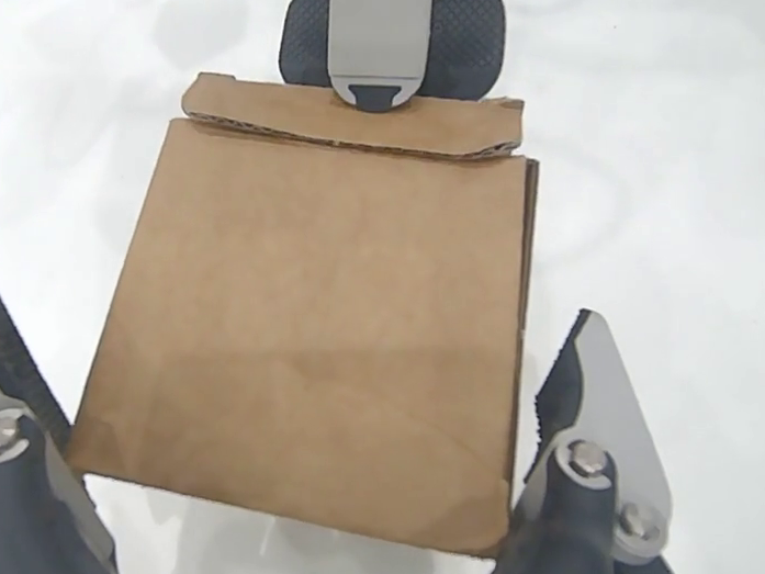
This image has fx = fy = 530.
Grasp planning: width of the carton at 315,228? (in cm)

8 cm

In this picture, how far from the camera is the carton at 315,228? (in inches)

4 in

